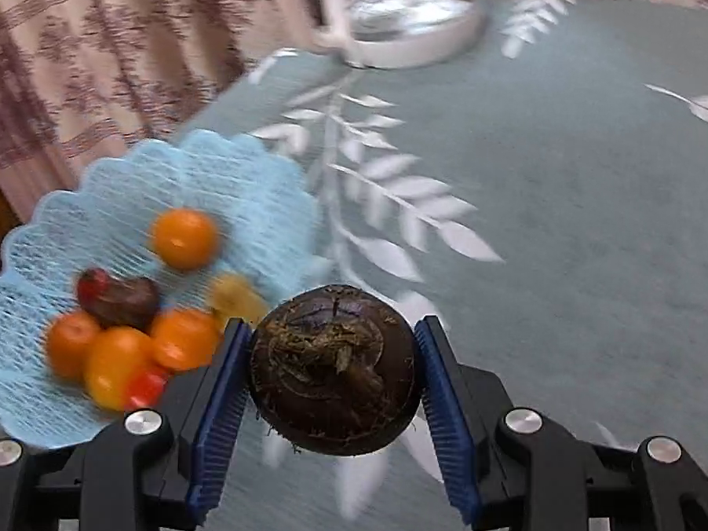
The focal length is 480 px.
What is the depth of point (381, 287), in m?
0.25
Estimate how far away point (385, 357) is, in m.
0.10
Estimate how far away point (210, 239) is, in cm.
28.1
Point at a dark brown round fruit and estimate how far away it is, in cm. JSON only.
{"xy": [333, 372], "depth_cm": 9.8}
